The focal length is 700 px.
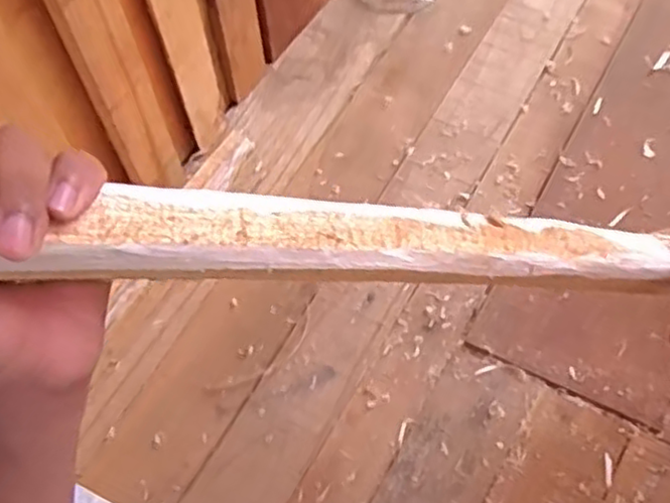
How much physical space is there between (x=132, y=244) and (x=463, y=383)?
17.80 inches

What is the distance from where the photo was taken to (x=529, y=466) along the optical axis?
0.60 m

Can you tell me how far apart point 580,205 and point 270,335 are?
0.35 meters

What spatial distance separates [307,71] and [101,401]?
1.462 feet

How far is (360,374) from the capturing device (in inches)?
25.86

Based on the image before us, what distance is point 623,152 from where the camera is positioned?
30.41 inches

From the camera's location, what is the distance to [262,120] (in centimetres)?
82.5

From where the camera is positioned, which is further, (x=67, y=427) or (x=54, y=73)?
(x=54, y=73)

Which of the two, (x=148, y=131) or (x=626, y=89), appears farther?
(x=626, y=89)

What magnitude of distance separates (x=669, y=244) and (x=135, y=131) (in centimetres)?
46.8

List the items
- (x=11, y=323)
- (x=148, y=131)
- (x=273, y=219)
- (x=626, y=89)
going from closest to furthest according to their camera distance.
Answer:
(x=11, y=323), (x=273, y=219), (x=148, y=131), (x=626, y=89)

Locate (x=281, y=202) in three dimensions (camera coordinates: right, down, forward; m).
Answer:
(-0.022, -0.019, 0.297)

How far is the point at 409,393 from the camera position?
645mm

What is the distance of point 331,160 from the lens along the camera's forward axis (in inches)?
30.86

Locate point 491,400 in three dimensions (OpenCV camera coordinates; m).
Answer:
(0.144, 0.139, 0.633)

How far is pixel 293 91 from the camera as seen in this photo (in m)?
0.84

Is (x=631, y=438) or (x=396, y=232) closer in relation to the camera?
(x=396, y=232)

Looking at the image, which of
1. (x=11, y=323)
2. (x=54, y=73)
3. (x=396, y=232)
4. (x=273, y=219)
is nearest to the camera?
(x=11, y=323)

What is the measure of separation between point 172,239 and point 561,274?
213mm

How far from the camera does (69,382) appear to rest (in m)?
0.27

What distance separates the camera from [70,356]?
0.882 ft

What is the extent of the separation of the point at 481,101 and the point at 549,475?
0.43 metres

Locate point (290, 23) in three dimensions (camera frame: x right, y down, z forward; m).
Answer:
(-0.051, -0.257, 0.858)
